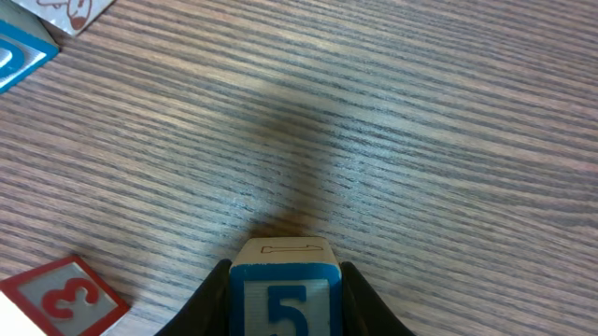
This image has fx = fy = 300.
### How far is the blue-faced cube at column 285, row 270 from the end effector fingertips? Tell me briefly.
The blue-faced cube at column 285, row 270 is 2.1 cm away.

